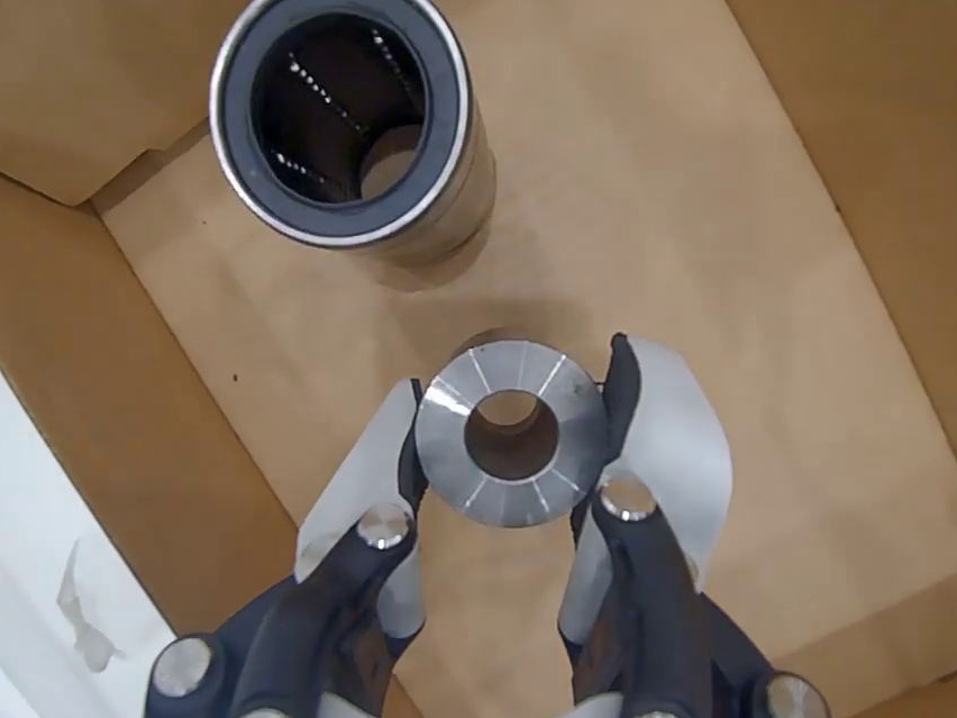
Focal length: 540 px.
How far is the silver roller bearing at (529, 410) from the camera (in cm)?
11.4
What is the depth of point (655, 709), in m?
0.060
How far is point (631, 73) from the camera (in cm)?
15.3
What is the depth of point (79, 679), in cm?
22.3
